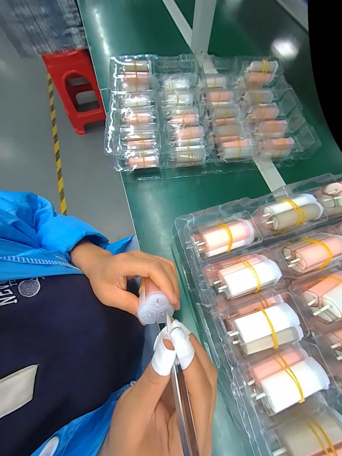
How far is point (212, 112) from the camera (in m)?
0.30
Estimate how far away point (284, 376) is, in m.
0.14
